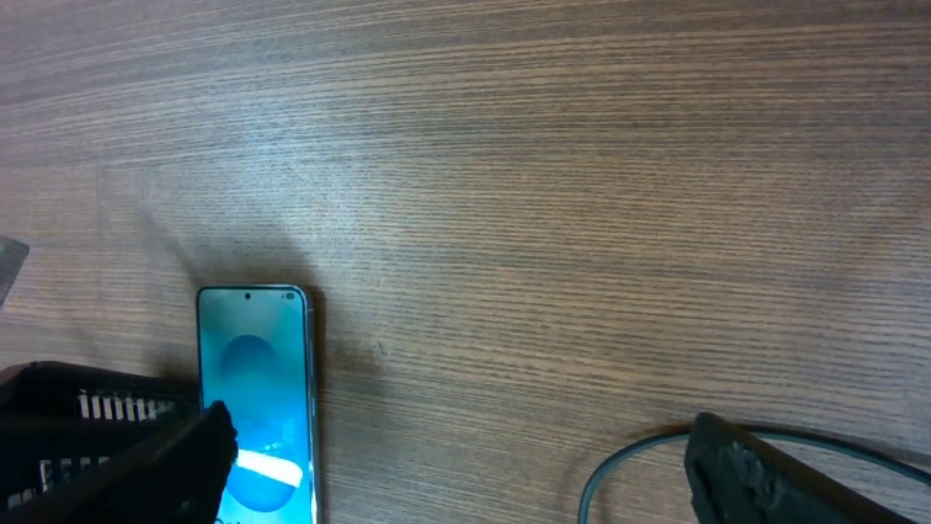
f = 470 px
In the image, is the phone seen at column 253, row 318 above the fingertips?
Yes.
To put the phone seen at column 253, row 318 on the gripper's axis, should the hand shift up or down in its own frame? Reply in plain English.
For pointing at the phone seen at column 253, row 318, the required vertical shift in gripper coordinates is down.
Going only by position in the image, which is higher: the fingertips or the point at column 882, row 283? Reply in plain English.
The point at column 882, row 283 is higher in the image.
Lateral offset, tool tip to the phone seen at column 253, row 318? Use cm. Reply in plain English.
The off-center distance of the phone seen at column 253, row 318 from the gripper centerline is 10.7 centimetres to the left.
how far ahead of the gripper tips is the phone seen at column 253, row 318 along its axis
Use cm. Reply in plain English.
For the fingertips to be even with the phone seen at column 253, row 318, the arm must advance 13.4 centimetres.
